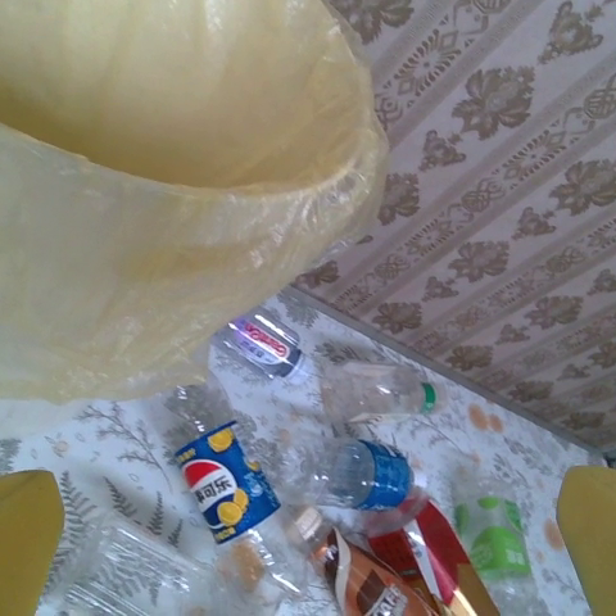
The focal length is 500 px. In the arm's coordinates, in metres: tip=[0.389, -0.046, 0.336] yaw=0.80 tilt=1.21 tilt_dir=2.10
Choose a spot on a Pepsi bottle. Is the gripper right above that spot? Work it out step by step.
Pepsi bottle: pixel (216, 481)
Going straight down, the gripper lands: below the image
Gap right in the image ≈ 0.108 m
Gap up in the image ≈ 0.100 m
Image right, in the arm's axes = (cos(yaw), sin(yaw)) = (cos(0.80), sin(0.80)) = (0.697, 0.717)
Image up, in the arm's axes = (-sin(yaw), cos(yaw)) = (-0.717, 0.697)
Move = gap right * image right + gap up * image up = 0.108 * (0.697, 0.717) + 0.100 * (-0.717, 0.697) = (0.004, 0.147) m
New position = tip + move = (0.389, -0.046) + (0.004, 0.147) = (0.393, 0.101) m
Distance to move = sqrt(0.004^2 + 0.147^2) = 0.147 m
Lined up (within 0.02 m)? 0.147 >= 0.02, so no
